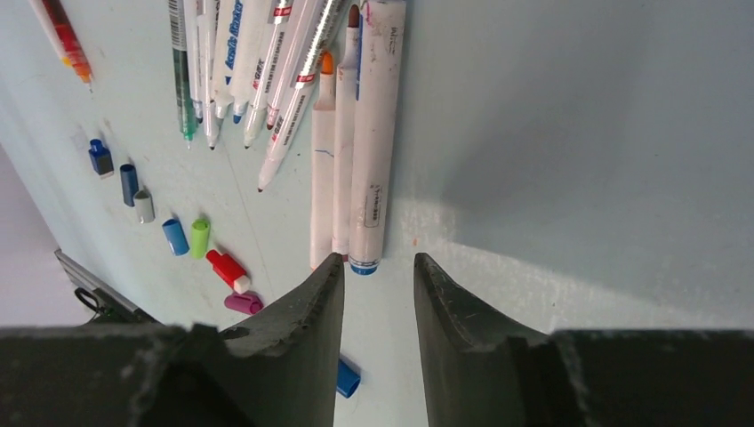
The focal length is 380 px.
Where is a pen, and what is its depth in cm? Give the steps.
Position in the image: (378, 133)
Edge pixels: (353, 134), (393, 138)
Size in pixels = √((393 − 353)² + (138 − 134)²) = 40 px
True size ≈ 1.5 cm
Distance = focal length × true size ÷ size in pixels = 380 × 1.5 ÷ 40 = 14.2 cm
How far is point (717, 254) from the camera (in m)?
0.102
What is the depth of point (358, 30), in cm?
13.1
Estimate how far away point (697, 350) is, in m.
0.033
